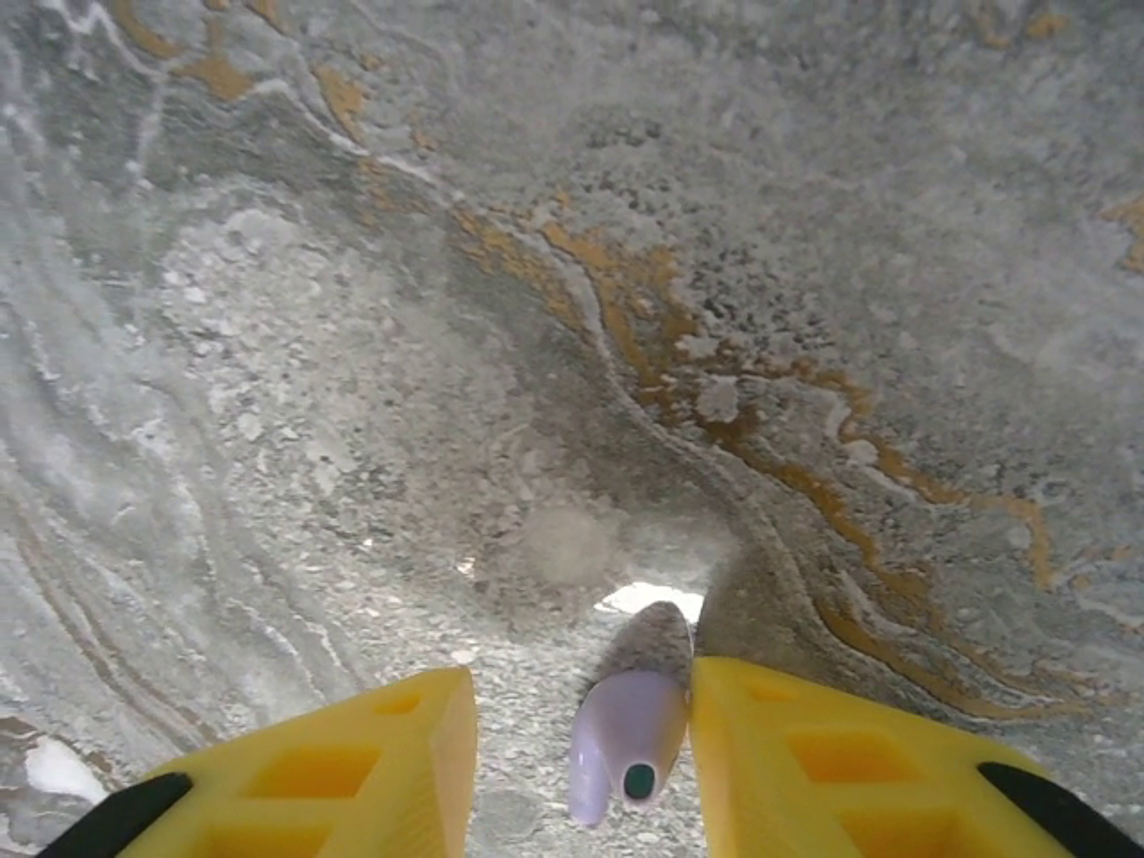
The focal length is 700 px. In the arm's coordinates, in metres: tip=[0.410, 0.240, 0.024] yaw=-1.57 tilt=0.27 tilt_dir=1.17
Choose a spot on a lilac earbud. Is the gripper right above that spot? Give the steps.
Lilac earbud: at (630, 724)
Spot straight below the gripper: (593, 661)
Error right in the image ≈ 0.006 m
Error up in the image ≈ -0.005 m
Image right, in the arm's axes = (cos(yaw), sin(yaw)) = (cos(-1.57), sin(-1.57)) = (0.001, -1.000)
Image up, in the arm's axes = (-sin(yaw), cos(yaw)) = (1.000, 0.001)
Move = error right × image right + error up × image up = 0.006 × (0.001, -1.000) + (-0.005) × (1.000, 0.001) = (-0.005, -0.006) m
Target = tip + move = (0.410, 0.240) + (-0.005, -0.006) = (0.405, 0.234) m
Length of the move = √((-0.005)² + (-0.006)²) = 0.008 m
Lined up (within 0.02 m)? 0.008 < 0.02, so yes
